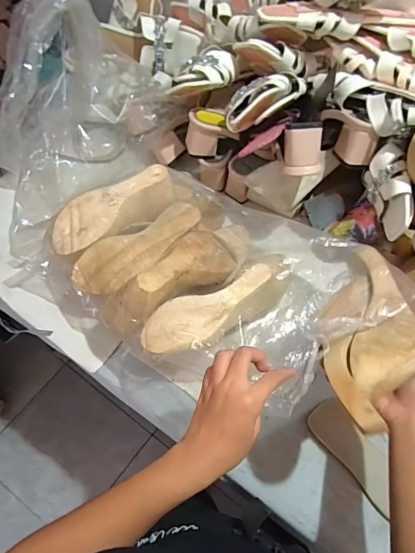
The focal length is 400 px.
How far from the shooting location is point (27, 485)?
4.037 feet

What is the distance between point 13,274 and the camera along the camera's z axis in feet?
2.30

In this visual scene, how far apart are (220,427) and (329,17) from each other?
59.1 centimetres

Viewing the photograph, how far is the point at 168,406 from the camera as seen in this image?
575mm

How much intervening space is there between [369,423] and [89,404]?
1.25 meters

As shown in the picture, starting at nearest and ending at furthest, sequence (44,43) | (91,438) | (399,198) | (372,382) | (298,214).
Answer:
1. (372,382)
2. (399,198)
3. (44,43)
4. (298,214)
5. (91,438)

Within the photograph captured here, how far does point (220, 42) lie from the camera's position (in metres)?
0.77

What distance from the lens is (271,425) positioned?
55.5 centimetres

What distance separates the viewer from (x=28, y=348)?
4.674 ft

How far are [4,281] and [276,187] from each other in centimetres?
47.8

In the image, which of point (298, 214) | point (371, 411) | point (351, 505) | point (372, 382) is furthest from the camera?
point (298, 214)

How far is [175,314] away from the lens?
0.53 metres

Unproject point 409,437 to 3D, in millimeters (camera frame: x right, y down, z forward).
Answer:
(215, 171, 397)

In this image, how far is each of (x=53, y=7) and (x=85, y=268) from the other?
0.37 m

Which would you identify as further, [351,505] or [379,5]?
[379,5]

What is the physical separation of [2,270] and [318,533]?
2.117 ft

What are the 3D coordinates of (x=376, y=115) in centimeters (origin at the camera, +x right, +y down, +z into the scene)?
(23.0, -21.4, 57.0)

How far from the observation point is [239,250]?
67.3 cm

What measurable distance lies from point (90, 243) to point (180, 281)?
5.81 inches

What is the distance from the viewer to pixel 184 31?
0.84m

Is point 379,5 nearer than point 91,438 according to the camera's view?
Yes

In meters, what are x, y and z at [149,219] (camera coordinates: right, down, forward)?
(-0.095, -0.090, 0.680)

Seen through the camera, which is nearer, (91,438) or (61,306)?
(61,306)
